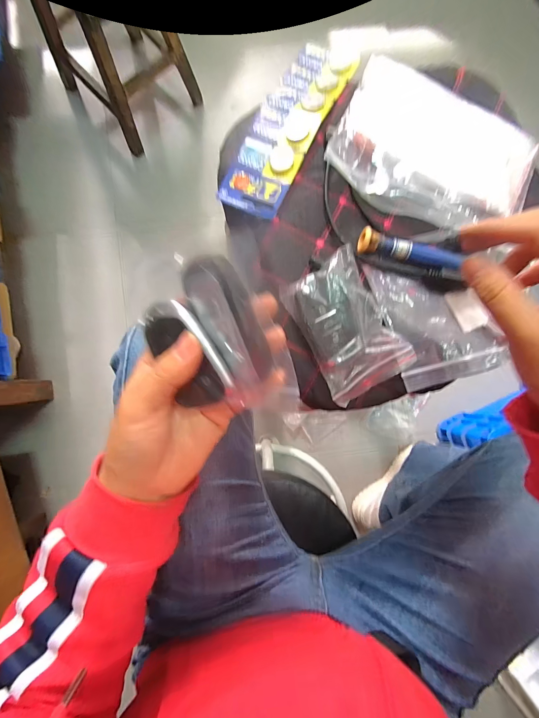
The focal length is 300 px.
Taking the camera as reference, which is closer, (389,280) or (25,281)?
(389,280)

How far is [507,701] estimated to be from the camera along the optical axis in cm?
65.0

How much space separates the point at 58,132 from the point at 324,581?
107.2 centimetres

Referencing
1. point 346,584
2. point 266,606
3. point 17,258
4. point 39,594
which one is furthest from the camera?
point 17,258

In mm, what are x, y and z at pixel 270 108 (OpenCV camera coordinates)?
(1, -210, 252)

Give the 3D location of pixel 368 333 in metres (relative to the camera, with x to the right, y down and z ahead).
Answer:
(0.073, -0.019, 0.221)

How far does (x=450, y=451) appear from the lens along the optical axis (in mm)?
544

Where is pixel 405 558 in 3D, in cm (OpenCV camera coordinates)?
(15.8, 23.2, 35.0)

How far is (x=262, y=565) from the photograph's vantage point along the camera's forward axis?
1.079ft

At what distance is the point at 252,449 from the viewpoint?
0.32 metres

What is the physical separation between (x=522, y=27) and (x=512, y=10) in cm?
5.9

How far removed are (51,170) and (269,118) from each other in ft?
2.51

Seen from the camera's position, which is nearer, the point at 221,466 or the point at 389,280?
the point at 389,280

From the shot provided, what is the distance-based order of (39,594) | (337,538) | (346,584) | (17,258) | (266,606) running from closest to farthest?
1. (39,594)
2. (266,606)
3. (346,584)
4. (337,538)
5. (17,258)

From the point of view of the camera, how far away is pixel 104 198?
745mm

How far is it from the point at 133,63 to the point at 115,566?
107.3 centimetres

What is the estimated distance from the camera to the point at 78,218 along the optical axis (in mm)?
736

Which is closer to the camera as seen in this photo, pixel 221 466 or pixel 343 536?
pixel 221 466

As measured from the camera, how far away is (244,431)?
0.30m

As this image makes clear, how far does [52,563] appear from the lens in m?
0.18

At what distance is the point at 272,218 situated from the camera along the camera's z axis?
24.2 centimetres

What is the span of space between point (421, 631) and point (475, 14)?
1436mm
